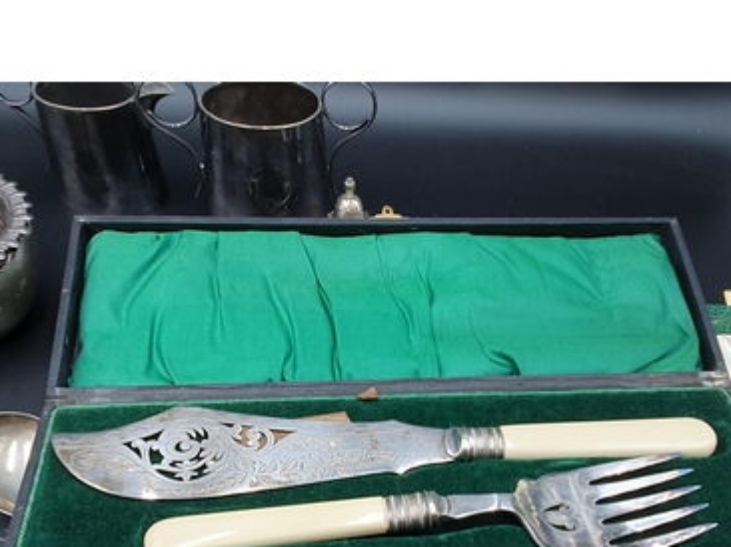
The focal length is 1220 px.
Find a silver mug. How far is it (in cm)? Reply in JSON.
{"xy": [266, 148], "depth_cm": 69.9}
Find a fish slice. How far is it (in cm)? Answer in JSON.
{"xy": [328, 448], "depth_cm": 58.4}
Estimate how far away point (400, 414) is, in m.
0.615
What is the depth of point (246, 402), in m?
0.609
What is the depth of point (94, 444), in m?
0.573
